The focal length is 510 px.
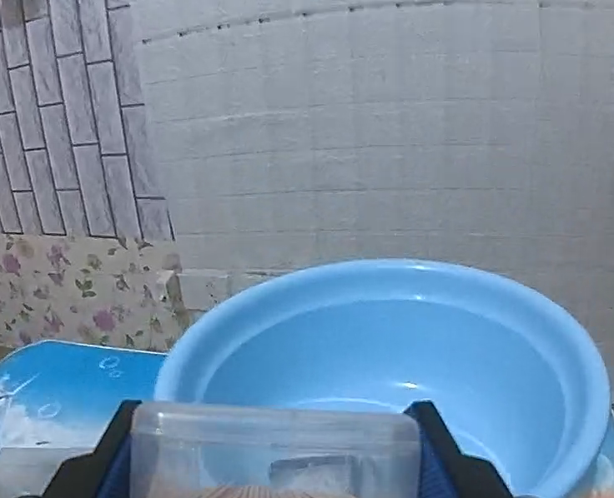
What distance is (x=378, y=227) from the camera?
0.89m

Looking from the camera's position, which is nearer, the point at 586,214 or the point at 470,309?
the point at 470,309

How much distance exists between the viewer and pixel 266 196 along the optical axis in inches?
36.11

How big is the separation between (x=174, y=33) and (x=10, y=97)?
1.445ft

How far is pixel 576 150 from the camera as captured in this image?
2.433 ft

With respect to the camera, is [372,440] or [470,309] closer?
[372,440]

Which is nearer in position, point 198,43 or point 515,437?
point 515,437

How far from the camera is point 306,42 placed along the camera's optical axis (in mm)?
780

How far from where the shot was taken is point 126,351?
47.5cm

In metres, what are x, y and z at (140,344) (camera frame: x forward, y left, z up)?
(1.170, 0.399, -0.228)

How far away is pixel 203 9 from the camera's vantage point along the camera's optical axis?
0.79 meters

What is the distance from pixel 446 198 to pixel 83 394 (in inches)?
25.35

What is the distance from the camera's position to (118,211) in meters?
1.02

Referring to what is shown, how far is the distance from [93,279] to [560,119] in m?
1.02

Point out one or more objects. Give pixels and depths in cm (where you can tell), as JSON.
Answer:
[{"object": "blue basin", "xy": [451, 331], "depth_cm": 36.0}, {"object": "clear plastic box", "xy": [274, 485]}]

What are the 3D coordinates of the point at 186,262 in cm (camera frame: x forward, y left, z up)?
(102.6, 24.6, -2.7)

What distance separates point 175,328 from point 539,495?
3.351 feet

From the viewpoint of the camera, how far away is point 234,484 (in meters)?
0.09
